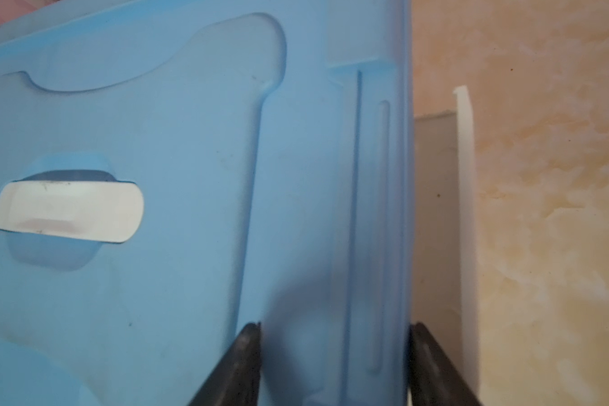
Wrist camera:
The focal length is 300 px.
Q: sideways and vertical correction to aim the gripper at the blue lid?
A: Roughly 48 millimetres to the left and 61 millimetres up.
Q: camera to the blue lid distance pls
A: Close to 126 millimetres.
